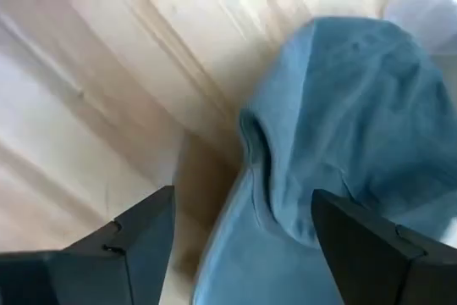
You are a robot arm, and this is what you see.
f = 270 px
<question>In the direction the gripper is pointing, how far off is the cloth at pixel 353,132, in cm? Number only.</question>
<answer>8.7</answer>
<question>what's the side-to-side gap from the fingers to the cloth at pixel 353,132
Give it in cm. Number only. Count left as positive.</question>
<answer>-7.6</answer>
